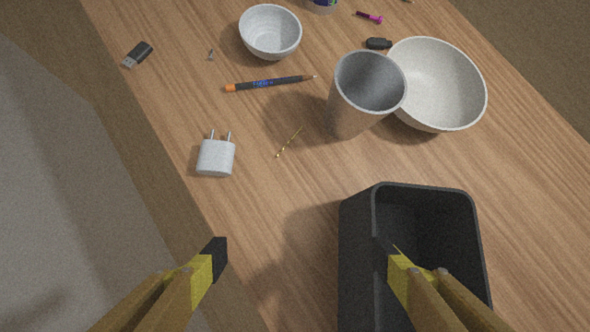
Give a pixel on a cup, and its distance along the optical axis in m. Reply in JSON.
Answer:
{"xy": [364, 88], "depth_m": 0.281}

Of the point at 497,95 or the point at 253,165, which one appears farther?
the point at 497,95

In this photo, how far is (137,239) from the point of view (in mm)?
835

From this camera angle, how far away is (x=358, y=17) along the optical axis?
14.71 inches

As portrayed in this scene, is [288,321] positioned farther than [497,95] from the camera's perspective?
No

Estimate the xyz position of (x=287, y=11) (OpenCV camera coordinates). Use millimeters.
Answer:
(-11, -208, 313)

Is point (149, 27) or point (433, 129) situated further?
point (149, 27)

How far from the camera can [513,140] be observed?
341 millimetres

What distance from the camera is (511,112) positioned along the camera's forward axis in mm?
357

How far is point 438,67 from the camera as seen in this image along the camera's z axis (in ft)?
1.109

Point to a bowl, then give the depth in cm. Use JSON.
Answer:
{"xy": [439, 85], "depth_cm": 34.2}

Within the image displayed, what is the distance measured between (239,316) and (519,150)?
3.609ft

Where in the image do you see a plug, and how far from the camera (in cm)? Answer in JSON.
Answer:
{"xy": [137, 54], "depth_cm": 28.8}

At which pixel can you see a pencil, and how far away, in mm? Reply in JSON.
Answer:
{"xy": [266, 82], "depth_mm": 303}

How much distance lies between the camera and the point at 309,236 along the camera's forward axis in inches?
10.24

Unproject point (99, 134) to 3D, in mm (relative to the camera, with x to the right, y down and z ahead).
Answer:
(-888, -144, 1054)

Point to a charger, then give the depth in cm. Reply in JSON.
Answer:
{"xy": [216, 156], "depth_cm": 25.1}

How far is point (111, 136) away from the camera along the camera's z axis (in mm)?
1156

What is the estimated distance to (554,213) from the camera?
0.313m

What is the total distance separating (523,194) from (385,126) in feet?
0.679

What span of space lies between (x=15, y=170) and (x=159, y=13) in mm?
509

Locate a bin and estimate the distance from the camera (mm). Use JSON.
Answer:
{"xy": [418, 234], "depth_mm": 269}

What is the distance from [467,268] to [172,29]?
0.437 m
